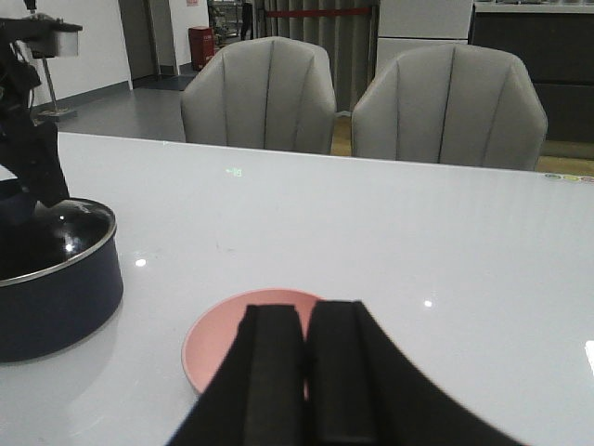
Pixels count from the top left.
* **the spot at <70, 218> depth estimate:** 46.9 centimetres
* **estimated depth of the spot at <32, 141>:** 38.6 centimetres
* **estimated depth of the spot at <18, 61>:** 36.3 centimetres
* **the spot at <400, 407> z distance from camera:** 7.5 centimetres
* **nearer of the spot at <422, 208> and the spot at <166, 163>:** the spot at <422, 208>
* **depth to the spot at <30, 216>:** 44.0 centimetres
